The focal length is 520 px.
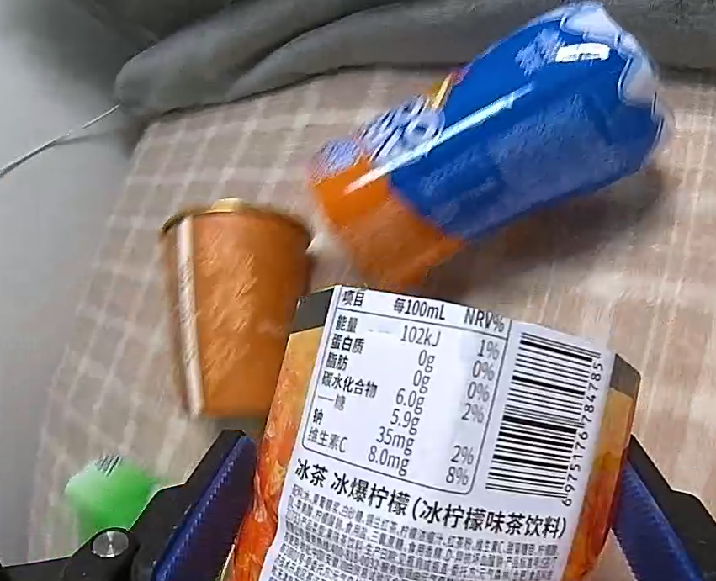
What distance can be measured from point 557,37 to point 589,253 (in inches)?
2.97

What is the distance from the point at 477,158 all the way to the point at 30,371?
0.467 m

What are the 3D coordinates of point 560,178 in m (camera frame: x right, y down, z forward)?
(0.056, -0.032, 0.135)

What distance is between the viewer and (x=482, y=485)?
67mm

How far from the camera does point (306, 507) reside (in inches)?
2.92

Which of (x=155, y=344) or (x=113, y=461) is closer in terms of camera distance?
(x=113, y=461)

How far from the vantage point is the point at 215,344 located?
0.594ft

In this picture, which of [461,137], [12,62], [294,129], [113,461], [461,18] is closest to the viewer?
[461,137]

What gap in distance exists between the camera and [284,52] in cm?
28.3

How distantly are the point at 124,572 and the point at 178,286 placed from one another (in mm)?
131

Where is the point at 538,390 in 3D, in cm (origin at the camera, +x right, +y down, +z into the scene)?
(2.6, 1.4, 7.1)

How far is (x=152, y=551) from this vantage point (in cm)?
7.0

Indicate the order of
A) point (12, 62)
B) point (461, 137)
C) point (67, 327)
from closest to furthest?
point (461, 137)
point (12, 62)
point (67, 327)

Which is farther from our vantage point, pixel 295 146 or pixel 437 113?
pixel 295 146

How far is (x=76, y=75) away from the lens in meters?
0.413

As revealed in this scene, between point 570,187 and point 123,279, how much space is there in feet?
1.026

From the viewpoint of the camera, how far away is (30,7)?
1.165 feet

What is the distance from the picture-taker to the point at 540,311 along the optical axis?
169mm

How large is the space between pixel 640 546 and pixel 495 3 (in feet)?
0.653

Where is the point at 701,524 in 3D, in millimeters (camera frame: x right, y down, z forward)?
(57, 40, 67)

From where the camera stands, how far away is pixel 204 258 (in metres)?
0.186

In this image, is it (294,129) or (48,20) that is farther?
(48,20)
